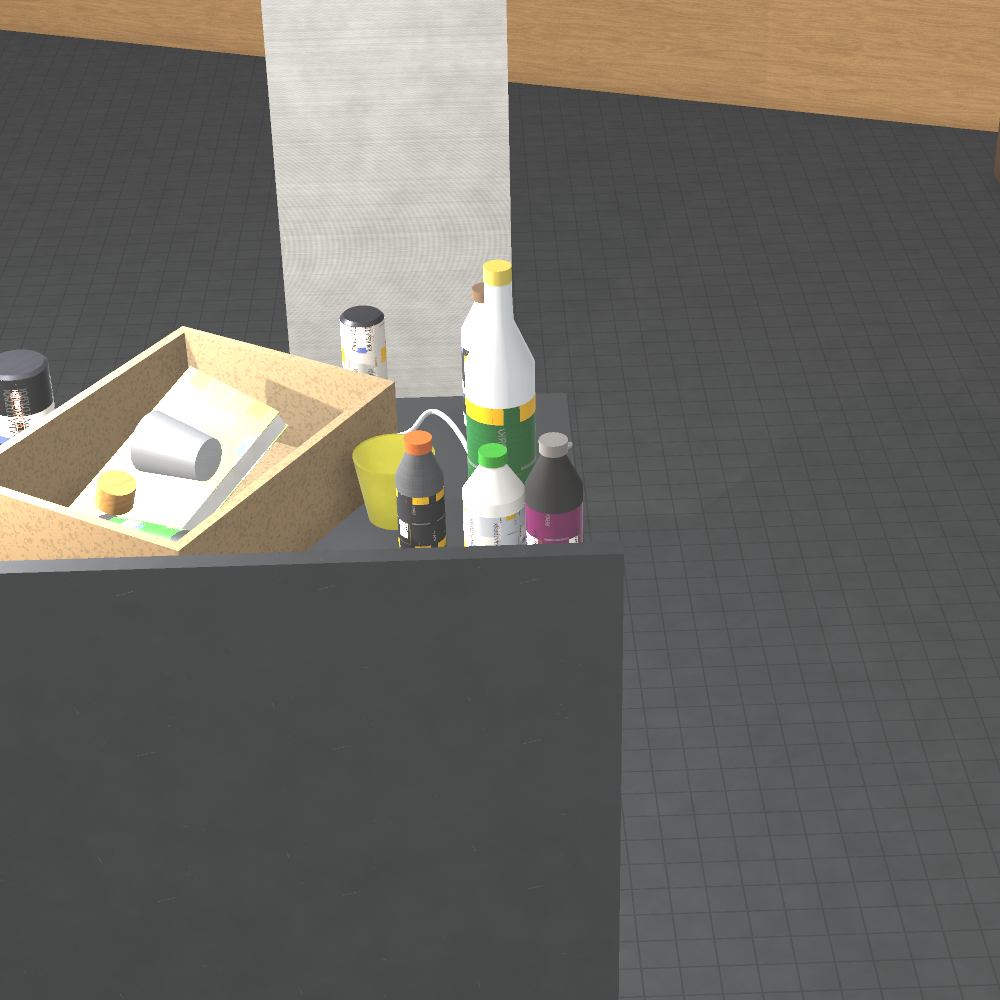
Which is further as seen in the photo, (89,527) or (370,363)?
(370,363)

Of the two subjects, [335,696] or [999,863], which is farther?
[999,863]

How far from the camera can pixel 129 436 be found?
2.447 meters

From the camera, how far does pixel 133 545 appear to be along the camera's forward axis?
2112 millimetres

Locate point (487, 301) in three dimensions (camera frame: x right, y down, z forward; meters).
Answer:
(-0.013, -0.210, 2.217)

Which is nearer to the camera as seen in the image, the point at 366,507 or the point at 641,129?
the point at 366,507

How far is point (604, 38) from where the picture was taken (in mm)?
5398

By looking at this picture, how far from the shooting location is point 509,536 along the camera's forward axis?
2.192 m

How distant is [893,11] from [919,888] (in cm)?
286.0

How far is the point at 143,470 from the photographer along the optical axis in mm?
2275

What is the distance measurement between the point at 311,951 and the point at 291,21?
2041 millimetres

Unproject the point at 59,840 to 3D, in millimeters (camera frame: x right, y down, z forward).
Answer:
(-416, 322, 1985)

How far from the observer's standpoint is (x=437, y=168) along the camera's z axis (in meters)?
3.801

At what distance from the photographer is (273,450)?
2482 millimetres

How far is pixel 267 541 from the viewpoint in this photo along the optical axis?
7.291 ft

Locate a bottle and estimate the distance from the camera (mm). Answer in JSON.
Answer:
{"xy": [500, 379], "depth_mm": 2234}

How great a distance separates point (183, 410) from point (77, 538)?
25.0 cm

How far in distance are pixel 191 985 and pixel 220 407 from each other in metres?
0.633
